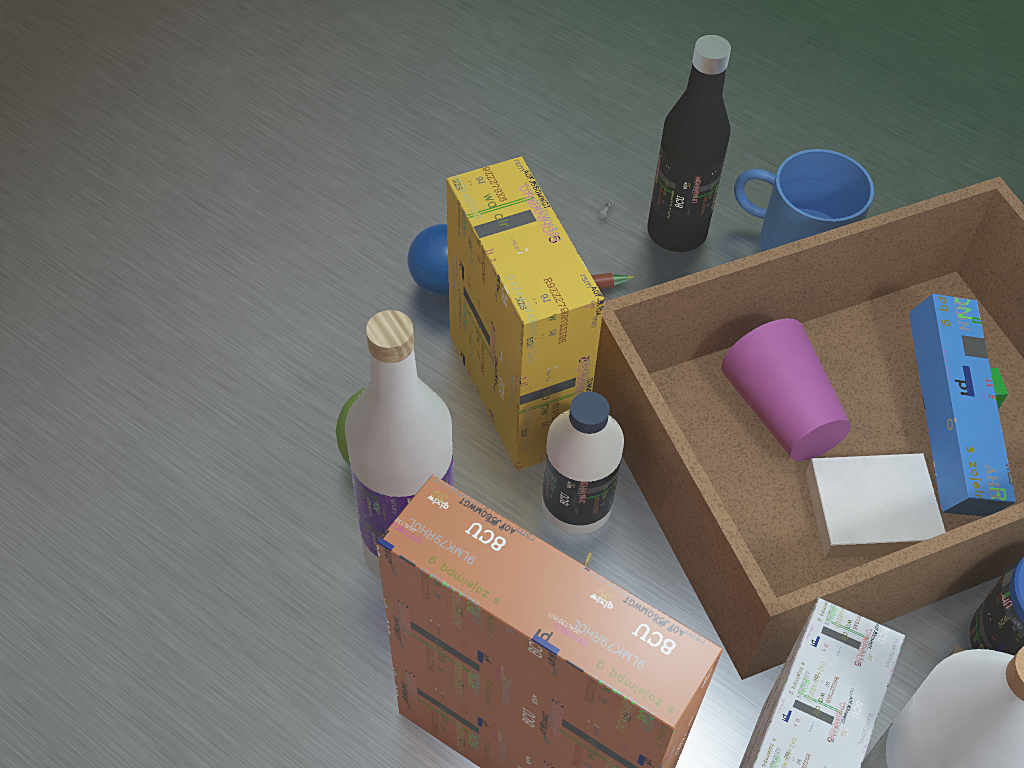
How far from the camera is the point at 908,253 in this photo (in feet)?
3.908

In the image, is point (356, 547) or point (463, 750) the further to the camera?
point (356, 547)

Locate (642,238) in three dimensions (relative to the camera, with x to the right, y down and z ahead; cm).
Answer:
(12.8, -14.3, 127.4)

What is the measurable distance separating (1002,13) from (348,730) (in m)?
1.083

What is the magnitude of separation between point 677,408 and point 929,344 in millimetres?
223

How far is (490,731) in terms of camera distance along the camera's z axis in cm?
89.6

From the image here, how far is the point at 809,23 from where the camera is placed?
4.788 feet

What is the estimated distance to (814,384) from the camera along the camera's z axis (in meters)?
1.089

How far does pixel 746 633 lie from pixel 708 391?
264mm

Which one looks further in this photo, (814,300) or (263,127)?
(263,127)

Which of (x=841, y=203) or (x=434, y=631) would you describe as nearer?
(x=434, y=631)

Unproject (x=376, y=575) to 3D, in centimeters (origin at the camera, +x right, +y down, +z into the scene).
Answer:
(-11.1, 15.7, 106.2)

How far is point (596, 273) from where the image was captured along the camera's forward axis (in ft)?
4.095

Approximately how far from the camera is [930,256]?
3.977 feet

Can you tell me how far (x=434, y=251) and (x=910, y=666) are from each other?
0.538 m

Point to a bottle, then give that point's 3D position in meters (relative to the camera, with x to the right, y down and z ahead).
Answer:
(394, 432), at (-0.080, 0.033, 0.887)

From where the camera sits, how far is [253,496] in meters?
1.102

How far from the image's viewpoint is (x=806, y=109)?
54.39 inches
